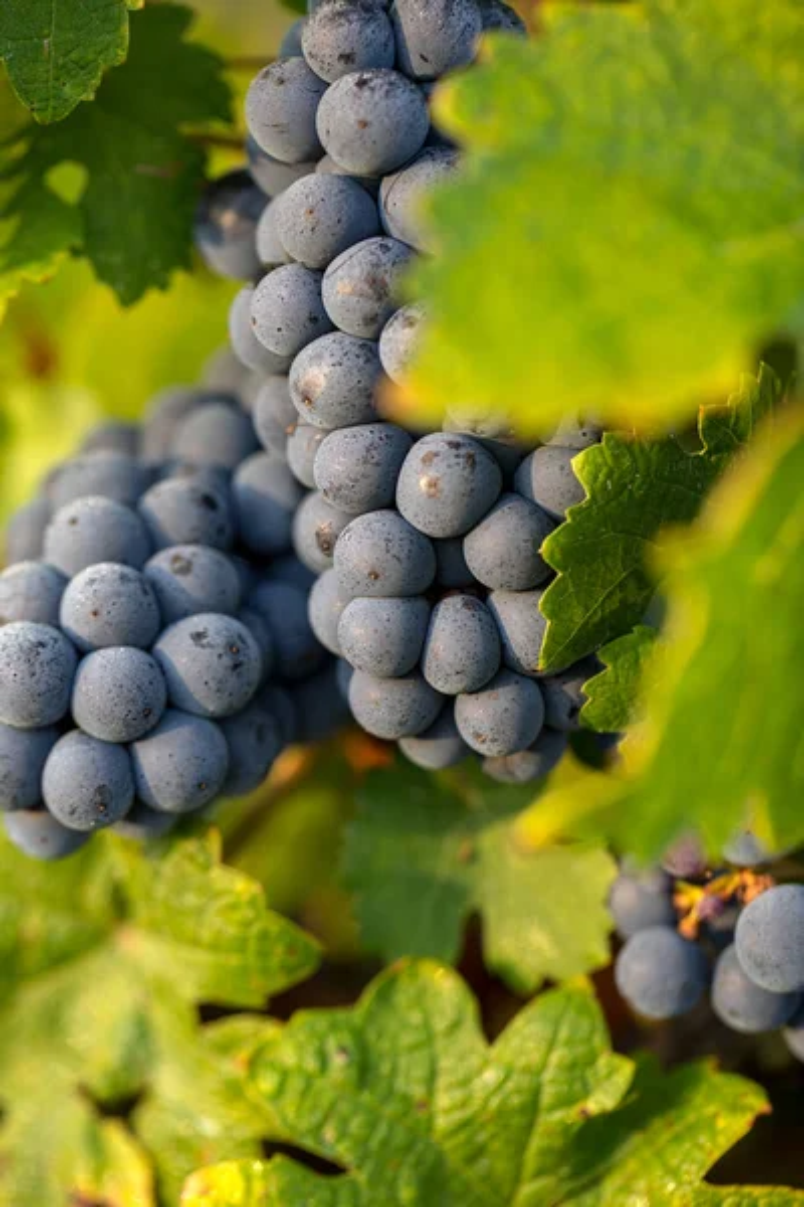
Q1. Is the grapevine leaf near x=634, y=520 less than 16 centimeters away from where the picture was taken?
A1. nope

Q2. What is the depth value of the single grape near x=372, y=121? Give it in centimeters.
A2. Approximately 24.7 centimeters.

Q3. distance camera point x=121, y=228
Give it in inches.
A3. Close to 11.8 inches.

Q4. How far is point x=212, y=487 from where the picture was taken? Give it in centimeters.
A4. Depth: 29.4 centimeters.

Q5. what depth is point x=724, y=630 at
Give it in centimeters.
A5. Maybe 19.4 centimeters.

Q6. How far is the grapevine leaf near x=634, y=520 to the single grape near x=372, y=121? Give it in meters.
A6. Close to 0.059 meters.

